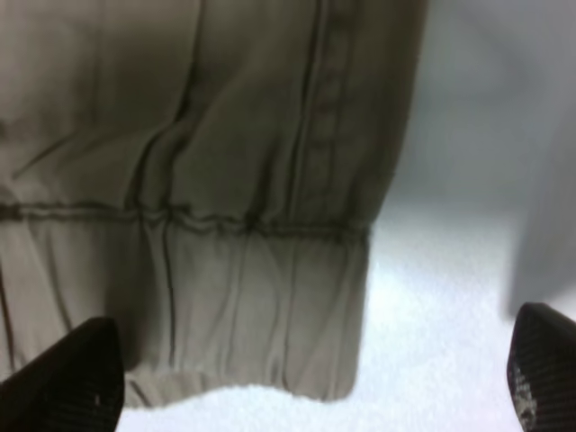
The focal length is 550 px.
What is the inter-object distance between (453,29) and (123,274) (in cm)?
8.2

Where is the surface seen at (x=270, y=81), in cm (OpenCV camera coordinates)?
(-0.3, -2.5, 10.3)

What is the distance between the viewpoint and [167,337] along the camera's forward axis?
0.404ft

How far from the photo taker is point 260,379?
12.7 cm

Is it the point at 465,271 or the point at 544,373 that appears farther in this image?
the point at 465,271

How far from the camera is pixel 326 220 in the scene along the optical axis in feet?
0.371

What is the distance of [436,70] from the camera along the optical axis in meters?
0.104

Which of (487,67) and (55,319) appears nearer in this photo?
(487,67)

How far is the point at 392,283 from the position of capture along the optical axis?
124 mm

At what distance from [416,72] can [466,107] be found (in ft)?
0.039

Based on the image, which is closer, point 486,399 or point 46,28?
point 46,28

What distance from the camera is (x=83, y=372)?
0.095 m

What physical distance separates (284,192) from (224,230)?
15 millimetres

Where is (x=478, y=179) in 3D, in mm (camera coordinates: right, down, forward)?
(38, -7, 111)

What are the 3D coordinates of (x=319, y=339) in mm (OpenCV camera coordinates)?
(7, 28, 121)

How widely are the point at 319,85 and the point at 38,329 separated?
0.083m

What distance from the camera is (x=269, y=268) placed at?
0.378 feet

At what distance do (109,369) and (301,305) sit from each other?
0.133 feet

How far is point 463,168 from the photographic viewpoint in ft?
0.362

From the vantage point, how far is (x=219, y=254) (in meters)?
0.114

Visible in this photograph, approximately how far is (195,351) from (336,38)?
7.4 cm
